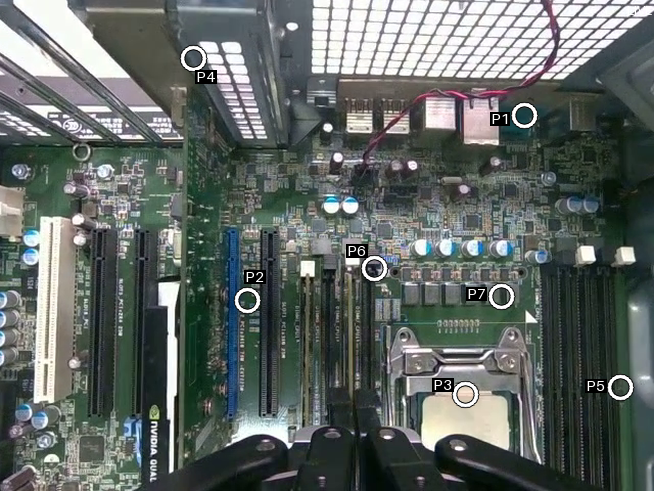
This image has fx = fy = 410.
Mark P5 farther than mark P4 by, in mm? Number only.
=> 86
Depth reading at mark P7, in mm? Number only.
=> 206
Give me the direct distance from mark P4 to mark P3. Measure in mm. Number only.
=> 185
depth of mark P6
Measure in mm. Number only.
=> 193
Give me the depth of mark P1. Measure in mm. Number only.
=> 204
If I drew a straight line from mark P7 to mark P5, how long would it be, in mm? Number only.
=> 78
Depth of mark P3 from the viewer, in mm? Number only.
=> 199
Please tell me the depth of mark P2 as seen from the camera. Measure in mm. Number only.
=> 204
